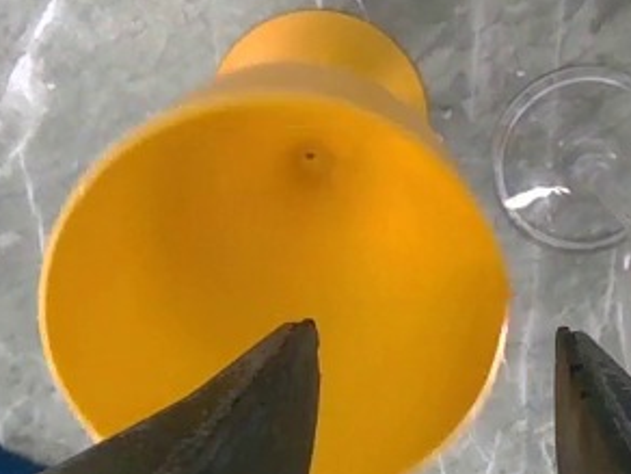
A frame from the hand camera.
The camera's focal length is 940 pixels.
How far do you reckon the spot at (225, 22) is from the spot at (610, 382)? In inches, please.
9 inches

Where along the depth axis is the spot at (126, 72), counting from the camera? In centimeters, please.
33 centimeters

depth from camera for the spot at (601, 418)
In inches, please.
4 inches

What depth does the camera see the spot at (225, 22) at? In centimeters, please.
32 centimeters

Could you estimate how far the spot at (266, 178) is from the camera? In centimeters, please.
26 centimeters

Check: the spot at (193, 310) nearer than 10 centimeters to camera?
No

